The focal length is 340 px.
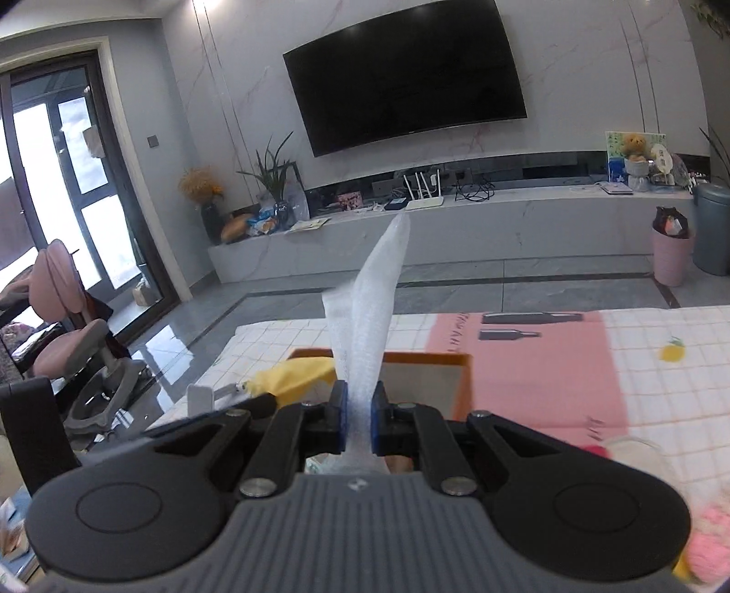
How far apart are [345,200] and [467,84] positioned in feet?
3.294

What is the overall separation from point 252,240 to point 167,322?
847 millimetres

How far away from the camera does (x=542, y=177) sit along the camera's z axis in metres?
1.514

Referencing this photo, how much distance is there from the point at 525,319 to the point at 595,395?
0.621ft

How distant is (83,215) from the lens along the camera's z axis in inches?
93.04

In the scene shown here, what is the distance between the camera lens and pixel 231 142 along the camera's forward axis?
2.054 metres

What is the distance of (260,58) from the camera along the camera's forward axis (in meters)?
1.650

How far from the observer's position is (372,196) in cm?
194.6

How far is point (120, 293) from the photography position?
9.097ft

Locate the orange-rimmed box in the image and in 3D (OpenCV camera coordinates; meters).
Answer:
(456,361), at (0.093, 0.052, 0.319)

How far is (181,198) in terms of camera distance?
224.1cm

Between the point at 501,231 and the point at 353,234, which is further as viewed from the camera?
the point at 353,234

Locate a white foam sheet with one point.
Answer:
(370, 319)

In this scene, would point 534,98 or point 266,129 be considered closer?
point 534,98

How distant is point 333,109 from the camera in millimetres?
1631

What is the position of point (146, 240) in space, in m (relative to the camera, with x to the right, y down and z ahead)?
(-1.569, -0.492, 2.130)

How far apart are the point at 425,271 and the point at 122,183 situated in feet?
7.054

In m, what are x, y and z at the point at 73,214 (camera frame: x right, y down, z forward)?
(-2.675, -0.868, 2.261)

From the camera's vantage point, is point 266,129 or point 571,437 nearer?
point 571,437
